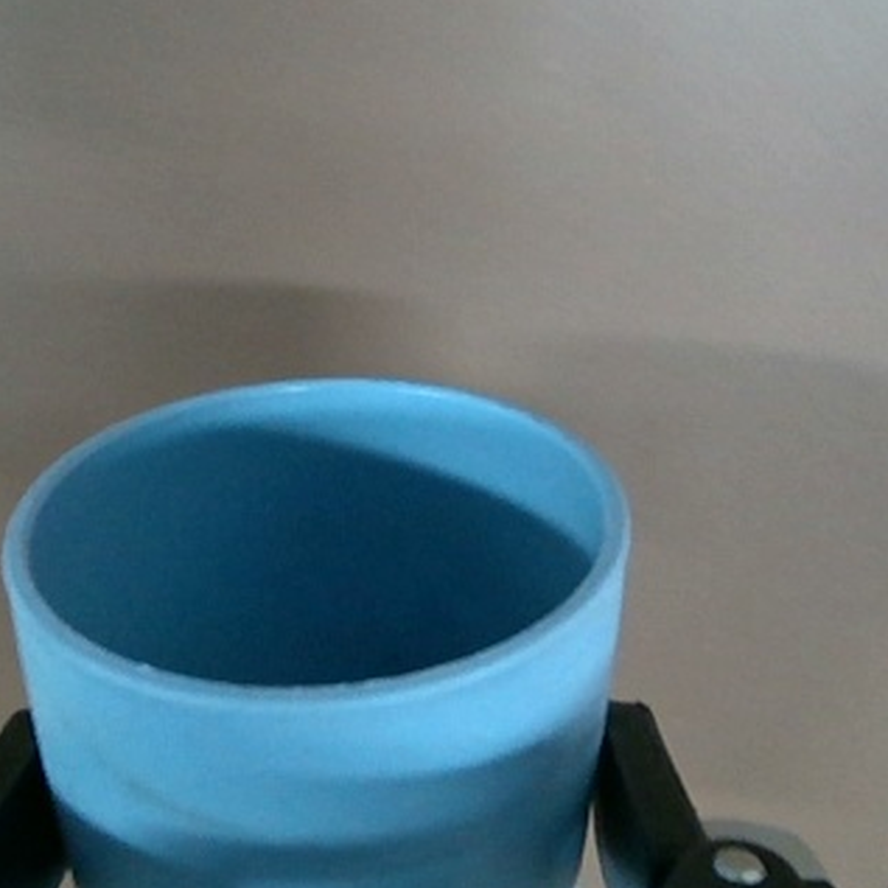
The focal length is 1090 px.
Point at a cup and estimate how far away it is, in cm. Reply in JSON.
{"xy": [320, 606], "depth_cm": 18.3}
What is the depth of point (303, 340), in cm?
23.5
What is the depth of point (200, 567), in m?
0.174
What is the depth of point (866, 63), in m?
0.208
